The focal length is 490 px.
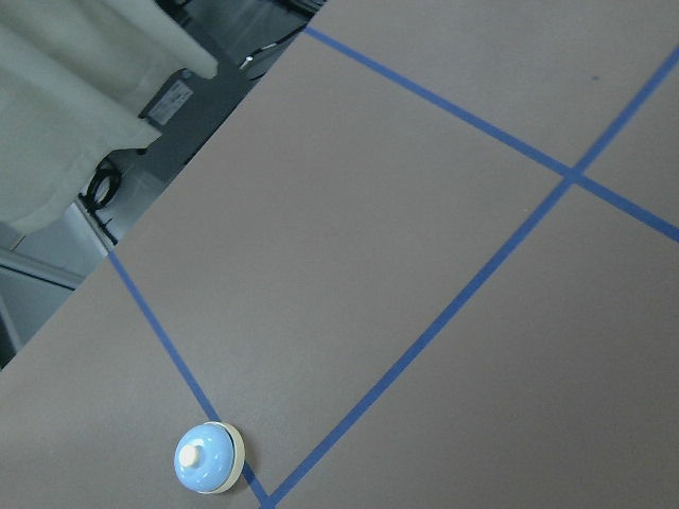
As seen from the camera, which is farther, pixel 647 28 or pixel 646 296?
pixel 647 28

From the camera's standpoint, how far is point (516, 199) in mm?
447

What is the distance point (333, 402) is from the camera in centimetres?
46.1

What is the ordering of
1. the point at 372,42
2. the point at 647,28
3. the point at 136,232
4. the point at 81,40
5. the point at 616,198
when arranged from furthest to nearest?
1. the point at 81,40
2. the point at 136,232
3. the point at 372,42
4. the point at 647,28
5. the point at 616,198

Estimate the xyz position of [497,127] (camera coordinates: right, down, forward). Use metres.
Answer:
(0.153, -0.125, 0.477)

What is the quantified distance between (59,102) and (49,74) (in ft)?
0.181

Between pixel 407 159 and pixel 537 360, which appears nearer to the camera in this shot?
pixel 537 360

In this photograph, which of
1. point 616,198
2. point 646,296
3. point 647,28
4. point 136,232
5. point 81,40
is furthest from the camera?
point 81,40

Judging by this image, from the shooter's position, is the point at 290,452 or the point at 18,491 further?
the point at 18,491

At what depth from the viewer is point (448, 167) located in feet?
1.597

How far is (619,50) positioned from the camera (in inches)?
17.65

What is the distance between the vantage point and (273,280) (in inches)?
21.06

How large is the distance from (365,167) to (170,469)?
1.248ft

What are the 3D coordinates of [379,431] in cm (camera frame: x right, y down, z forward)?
(3.5, 15.4, 43.6)

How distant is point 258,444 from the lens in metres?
0.481

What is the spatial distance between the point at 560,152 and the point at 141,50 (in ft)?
3.051

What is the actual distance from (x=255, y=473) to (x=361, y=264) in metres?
0.227

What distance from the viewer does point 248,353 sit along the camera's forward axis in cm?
52.0

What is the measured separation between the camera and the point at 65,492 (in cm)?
56.6

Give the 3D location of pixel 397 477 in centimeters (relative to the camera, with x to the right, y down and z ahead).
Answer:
(4.9, 18.7, 41.7)

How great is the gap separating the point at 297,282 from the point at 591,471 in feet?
1.012

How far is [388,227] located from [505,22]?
0.246m

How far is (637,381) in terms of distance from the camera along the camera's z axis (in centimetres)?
36.5
